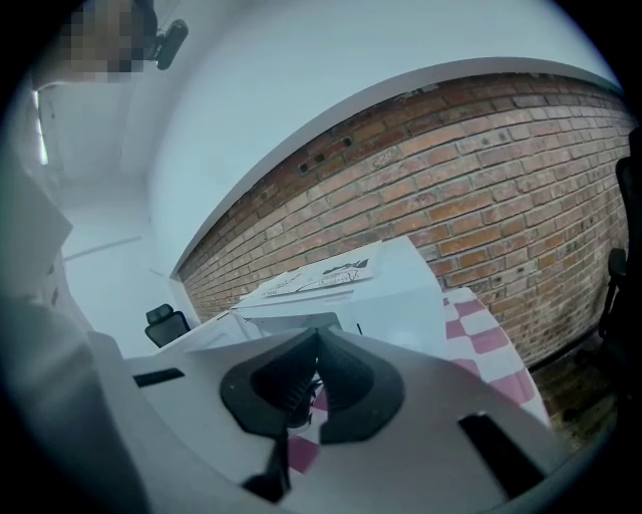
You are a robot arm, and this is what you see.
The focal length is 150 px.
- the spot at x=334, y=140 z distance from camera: 18.8 inches
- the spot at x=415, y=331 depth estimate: 5.6 inches
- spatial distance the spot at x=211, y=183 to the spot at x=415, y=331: 36.2 inches
